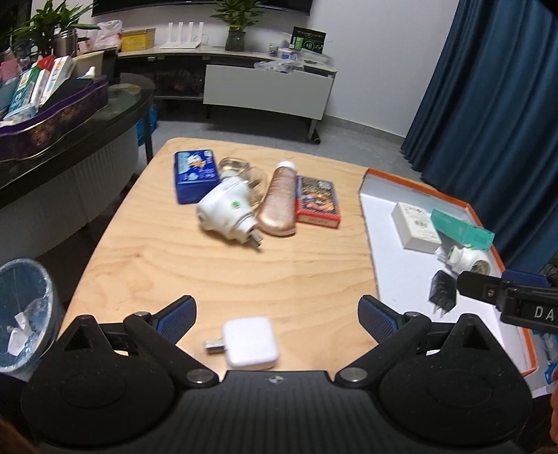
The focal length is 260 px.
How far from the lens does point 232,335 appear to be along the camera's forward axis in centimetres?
18.9

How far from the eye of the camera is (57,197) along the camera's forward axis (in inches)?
13.12

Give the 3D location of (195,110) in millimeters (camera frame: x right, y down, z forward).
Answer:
(-519, -808, 1444)

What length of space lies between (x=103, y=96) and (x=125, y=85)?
19.4cm

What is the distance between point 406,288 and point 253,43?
161.8cm

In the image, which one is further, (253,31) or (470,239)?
(253,31)

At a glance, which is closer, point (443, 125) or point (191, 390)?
point (191, 390)

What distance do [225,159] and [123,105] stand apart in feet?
0.885

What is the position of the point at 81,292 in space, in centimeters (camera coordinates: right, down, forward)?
(-19.7, 5.4, 20.2)

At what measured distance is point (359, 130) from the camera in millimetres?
1705

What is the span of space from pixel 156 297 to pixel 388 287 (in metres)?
0.252

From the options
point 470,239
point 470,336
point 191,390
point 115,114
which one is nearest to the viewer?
point 191,390

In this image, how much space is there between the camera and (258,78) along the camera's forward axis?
104.0cm

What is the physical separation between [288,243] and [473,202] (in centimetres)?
123.3

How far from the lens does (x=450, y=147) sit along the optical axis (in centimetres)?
120.4

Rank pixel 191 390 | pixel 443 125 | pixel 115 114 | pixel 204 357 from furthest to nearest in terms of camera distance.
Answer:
pixel 443 125, pixel 115 114, pixel 204 357, pixel 191 390

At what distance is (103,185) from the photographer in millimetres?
444

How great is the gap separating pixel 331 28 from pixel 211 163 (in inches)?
59.01

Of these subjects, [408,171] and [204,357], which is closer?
[204,357]

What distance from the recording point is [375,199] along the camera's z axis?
407 millimetres

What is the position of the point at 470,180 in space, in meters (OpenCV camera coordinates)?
(1.023, -0.311, 1.077)

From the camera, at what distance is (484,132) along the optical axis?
93.0cm

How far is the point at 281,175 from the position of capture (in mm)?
351
